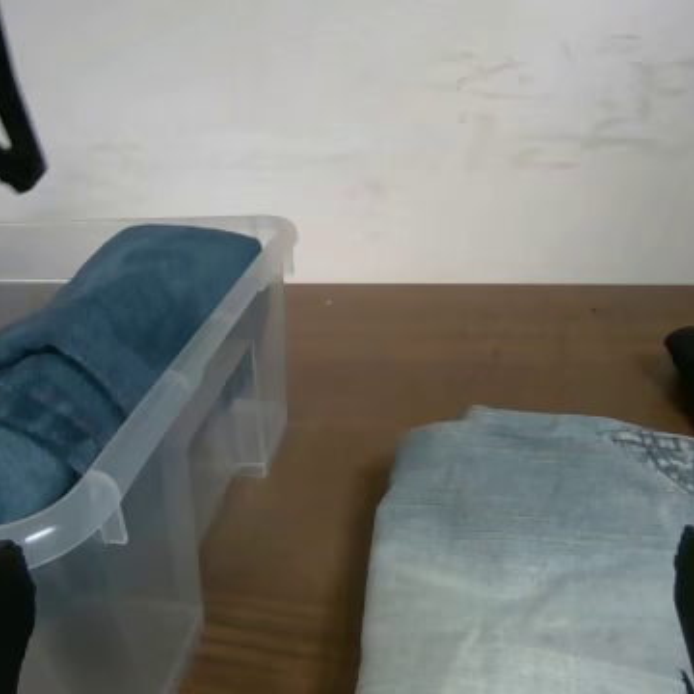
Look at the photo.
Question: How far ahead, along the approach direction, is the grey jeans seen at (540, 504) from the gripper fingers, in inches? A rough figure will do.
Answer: Looks like 6 inches.

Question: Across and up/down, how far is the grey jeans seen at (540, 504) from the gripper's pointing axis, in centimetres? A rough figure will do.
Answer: It's 9 centimetres to the right and 11 centimetres down.

